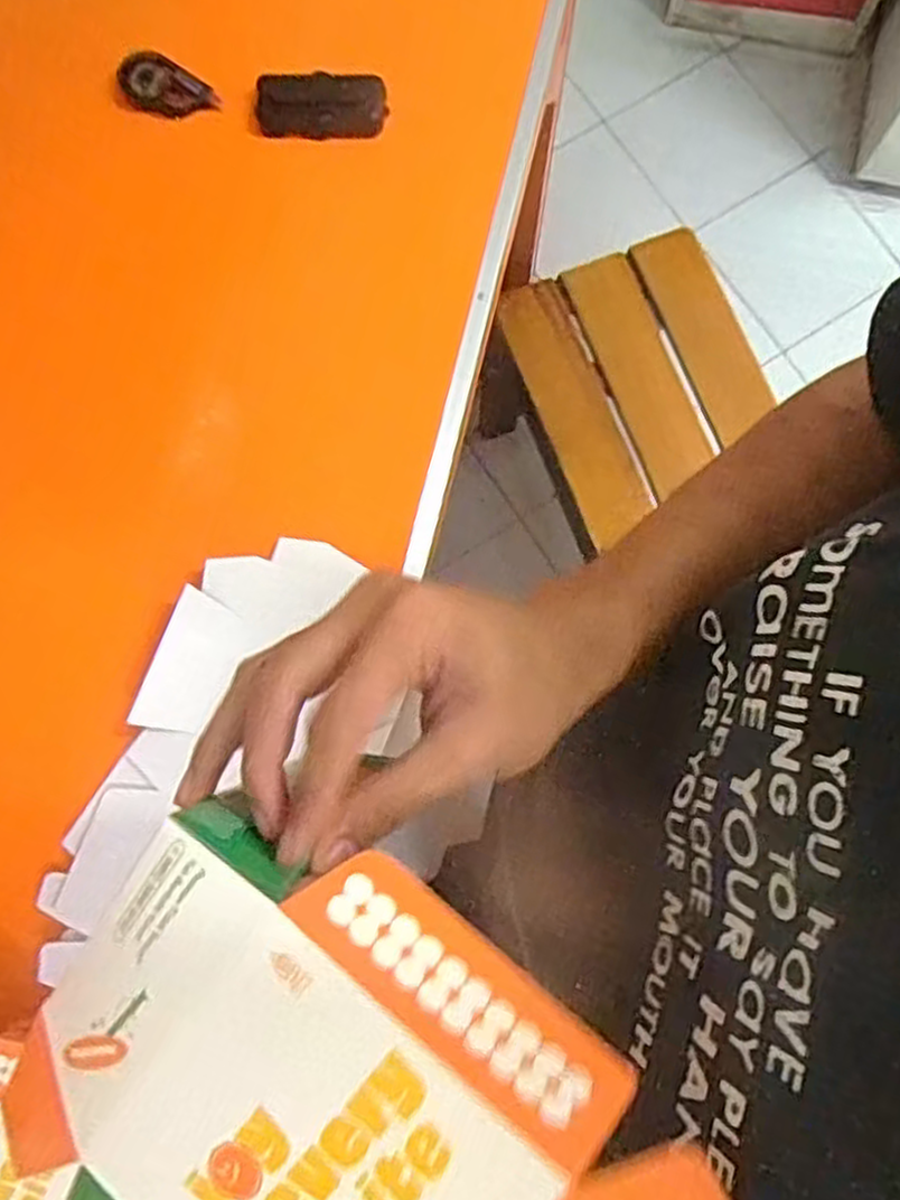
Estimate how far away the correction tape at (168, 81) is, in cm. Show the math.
Edges: (128, 54), (217, 110)
Real size: about 8.9 cm
Apparent size = sqrt((217 - 128)^2 + (110 - 54)^2) = 105 px
Focal length: about 850 px
Depth = focal length * real size / apparent size = 850 * 8.9 / 105 = 72.0 cm
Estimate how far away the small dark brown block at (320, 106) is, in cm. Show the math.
Edges: (253, 107), (388, 107)
Real size: about 11.3 cm
Apparent size = 388 - 253 = 135 px
Depth = focal length * real size / apparent size = 850 * 11.3 / 135 = 71.1 cm
